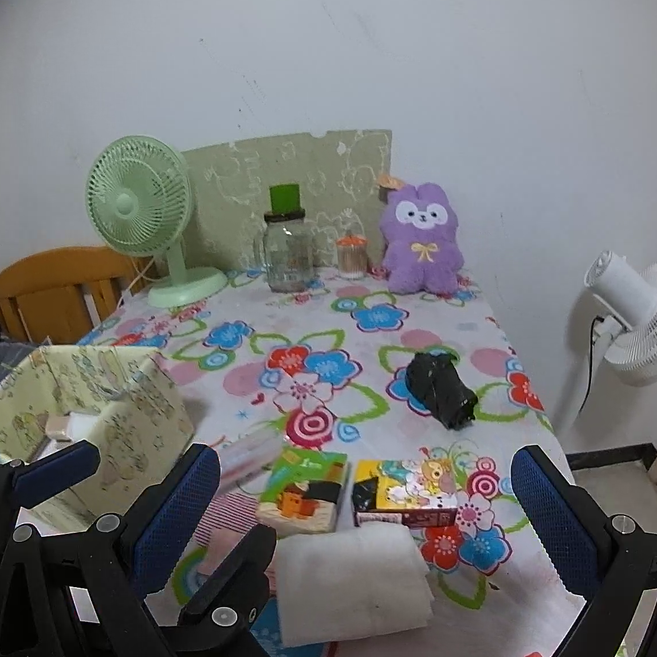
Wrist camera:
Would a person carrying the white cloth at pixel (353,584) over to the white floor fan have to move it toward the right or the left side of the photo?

Right

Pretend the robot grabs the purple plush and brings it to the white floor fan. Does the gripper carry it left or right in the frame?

Right

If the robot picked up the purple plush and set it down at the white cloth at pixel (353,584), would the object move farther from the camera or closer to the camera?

Closer

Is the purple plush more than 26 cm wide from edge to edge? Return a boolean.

False

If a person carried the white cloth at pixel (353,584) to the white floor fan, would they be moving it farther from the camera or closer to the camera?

Farther

